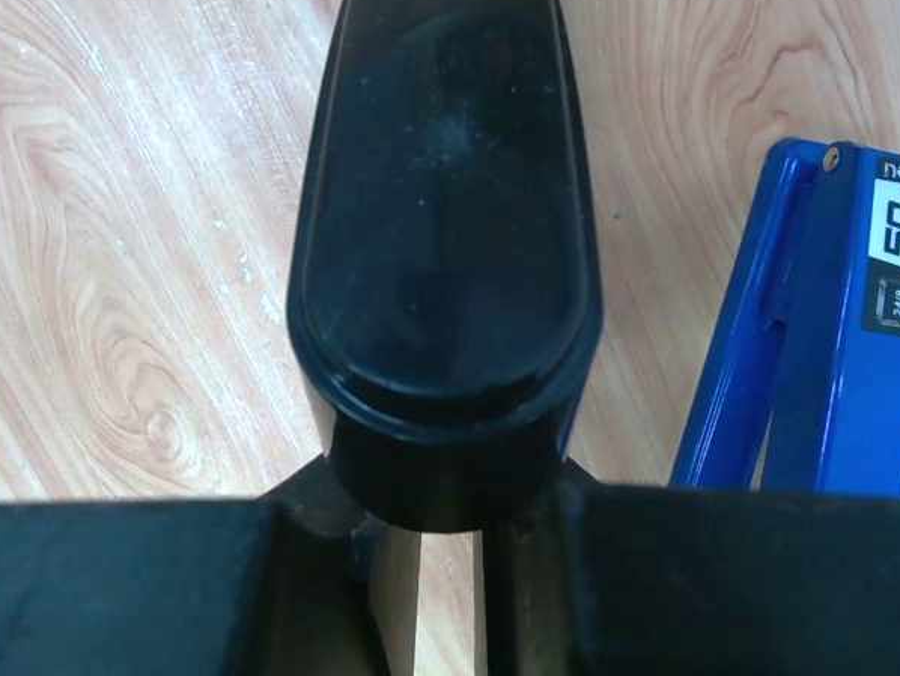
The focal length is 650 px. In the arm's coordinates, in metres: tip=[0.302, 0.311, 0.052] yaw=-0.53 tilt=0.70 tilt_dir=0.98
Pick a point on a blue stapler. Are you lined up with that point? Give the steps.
Blue stapler: pixel (816, 366)
Going straight down, the gripper lands at: (419, 351)
Error right in the picture ≈ 0.091 m
Error up in the picture ≈ 0.005 m (measured in the arm's xy plane; from this camera angle, the point appears below the landing spot)
Picture right, in the arm's axes = (cos(yaw), sin(yaw)) = (cos(-0.53), sin(-0.53)) = (0.863, -0.506)
Picture up, in the arm's axes = (-sin(yaw), cos(yaw)) = (0.506, 0.863)
Move = error right × picture right + error up × picture up = 0.091 × (0.863, -0.506) + 0.005 × (0.506, 0.863) = (0.081, -0.042) m
Target = tip + move = (0.302, 0.311) + (0.081, -0.042) = (0.383, 0.269) m
Distance to move = √(0.081² + (-0.042)²) = 0.091 m
Lined up (within 0.02 m)? 0.091 ≥ 0.02, so no
